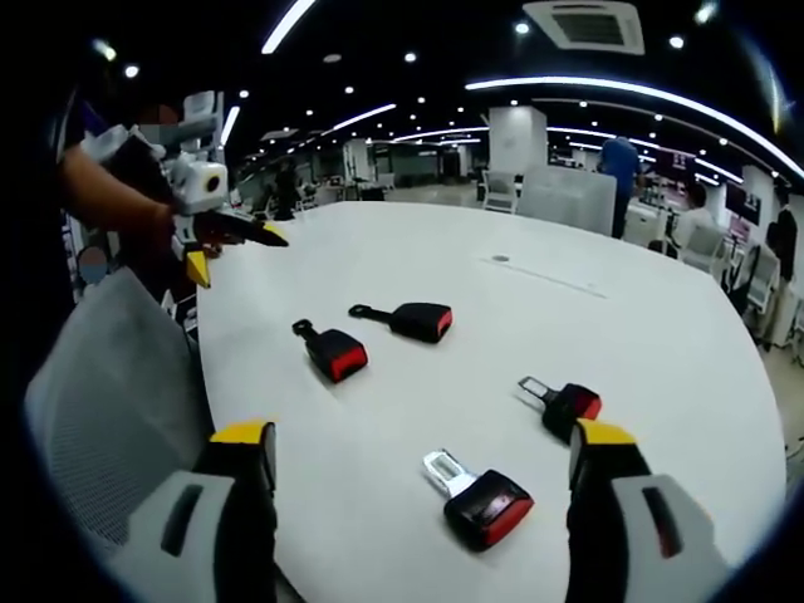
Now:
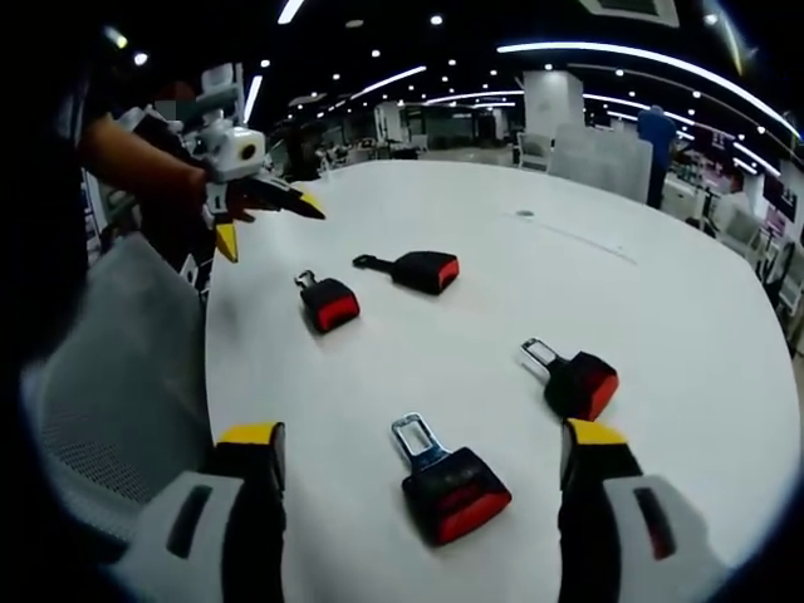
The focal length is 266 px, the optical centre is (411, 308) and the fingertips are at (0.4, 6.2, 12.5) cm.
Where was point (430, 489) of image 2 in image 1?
[469, 505]
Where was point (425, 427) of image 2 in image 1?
[453, 458]
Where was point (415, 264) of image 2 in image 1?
[413, 315]
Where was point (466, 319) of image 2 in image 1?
[465, 364]
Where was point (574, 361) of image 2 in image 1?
[563, 391]
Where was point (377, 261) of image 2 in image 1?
[373, 312]
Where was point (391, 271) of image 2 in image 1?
[388, 322]
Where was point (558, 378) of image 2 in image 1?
[552, 407]
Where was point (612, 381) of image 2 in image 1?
[596, 404]
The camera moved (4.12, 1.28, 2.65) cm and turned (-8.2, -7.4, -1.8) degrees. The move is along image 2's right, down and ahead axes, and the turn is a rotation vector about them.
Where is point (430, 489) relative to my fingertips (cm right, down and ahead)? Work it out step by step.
Match in image 1: (469, 505)
Lens distortion: too large to triangulate
Estimated depth ≈ 11.0 cm
Right of the camera ≈ 1.0 cm
Down from the camera ≈ 9.0 cm
From the fingertips = (right, down, depth) − fingertips = (1.0, 9.0, 11.0) − (0.4, 6.2, 12.5) = (0.6, 2.8, -1.5) cm
Between the fingers? no
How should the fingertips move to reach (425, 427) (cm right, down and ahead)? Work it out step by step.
Match in image 1: (453, 458)
Lens distortion: too large to triangulate
Estimated depth ≈ 15.9 cm
Right of the camera ≈ 0.9 cm
Down from the camera ≈ 7.7 cm
From the fingertips = (right, down, depth) − fingertips = (0.9, 7.7, 15.9) − (0.4, 6.2, 12.5) = (0.5, 1.5, 3.4) cm
Between the fingers? no
